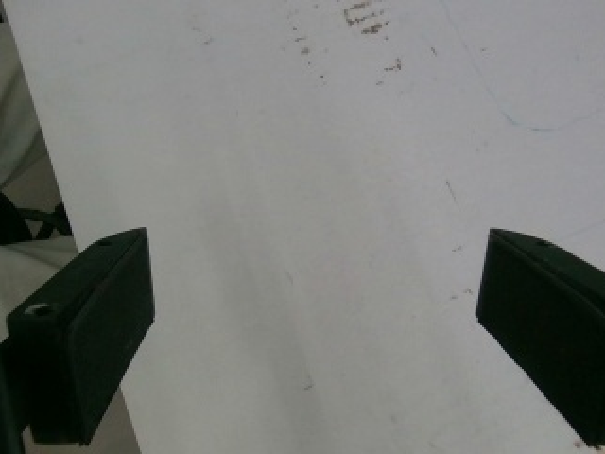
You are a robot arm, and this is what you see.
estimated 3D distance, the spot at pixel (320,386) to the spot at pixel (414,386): 0.056 m
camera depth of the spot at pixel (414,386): 0.246 m
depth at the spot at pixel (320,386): 0.238 m
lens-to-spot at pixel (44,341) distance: 0.060 m
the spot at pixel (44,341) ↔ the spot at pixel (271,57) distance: 0.262 m
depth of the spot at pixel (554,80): 0.313 m
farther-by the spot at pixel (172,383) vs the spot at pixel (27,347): 0.167 m
